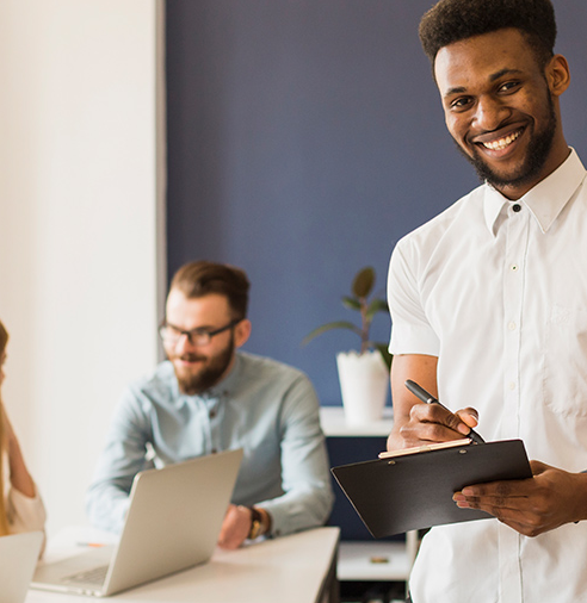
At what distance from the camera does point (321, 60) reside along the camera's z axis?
3354mm

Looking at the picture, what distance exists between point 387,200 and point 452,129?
2011 mm

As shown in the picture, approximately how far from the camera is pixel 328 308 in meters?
3.38

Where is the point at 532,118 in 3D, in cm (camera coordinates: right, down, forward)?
(34, -26, 127)

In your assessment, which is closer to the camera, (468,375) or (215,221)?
(468,375)

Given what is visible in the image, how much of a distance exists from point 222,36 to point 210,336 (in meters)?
1.48

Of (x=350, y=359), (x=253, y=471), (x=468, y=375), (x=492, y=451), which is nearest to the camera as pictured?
(x=492, y=451)

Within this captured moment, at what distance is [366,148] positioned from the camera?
11.0 ft

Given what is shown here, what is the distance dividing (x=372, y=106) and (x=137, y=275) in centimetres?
108

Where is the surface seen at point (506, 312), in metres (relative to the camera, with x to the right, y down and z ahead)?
(0.32, 0.02, 1.33)

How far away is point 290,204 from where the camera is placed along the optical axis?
3387mm

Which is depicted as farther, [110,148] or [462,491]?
[110,148]

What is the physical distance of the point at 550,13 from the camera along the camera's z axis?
4.38 feet

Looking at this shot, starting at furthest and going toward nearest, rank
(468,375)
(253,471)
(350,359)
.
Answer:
(350,359)
(253,471)
(468,375)

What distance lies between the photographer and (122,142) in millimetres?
3262

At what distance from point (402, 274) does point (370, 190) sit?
1917 millimetres

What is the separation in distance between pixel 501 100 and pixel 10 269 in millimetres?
2446

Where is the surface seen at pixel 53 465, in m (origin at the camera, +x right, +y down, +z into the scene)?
(-0.90, 0.61, 3.28)

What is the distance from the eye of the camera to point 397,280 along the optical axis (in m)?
1.49

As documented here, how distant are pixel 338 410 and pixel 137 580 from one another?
1.64 metres

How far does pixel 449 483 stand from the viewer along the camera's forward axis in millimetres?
1172

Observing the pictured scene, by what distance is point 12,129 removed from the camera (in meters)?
3.30
